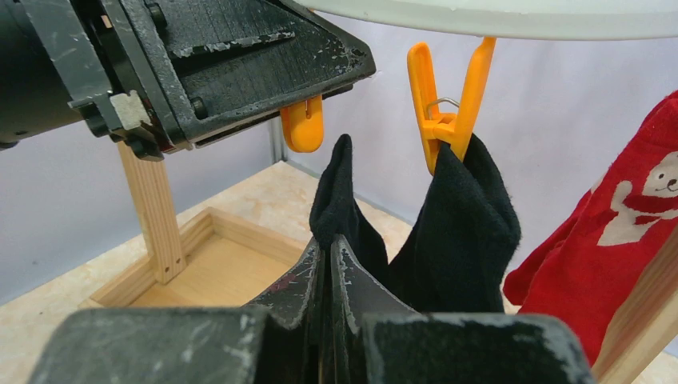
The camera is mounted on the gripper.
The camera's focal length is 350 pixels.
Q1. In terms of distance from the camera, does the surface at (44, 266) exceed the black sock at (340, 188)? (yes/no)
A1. Yes.

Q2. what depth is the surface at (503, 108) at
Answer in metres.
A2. Approximately 0.505 m.

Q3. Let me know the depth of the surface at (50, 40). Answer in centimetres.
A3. Approximately 8.6 cm.

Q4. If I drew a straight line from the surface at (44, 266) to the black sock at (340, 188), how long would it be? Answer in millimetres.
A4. Approximately 651 mm.

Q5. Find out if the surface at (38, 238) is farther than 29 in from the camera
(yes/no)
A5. No.

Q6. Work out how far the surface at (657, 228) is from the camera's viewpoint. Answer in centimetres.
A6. Approximately 19.1 cm.

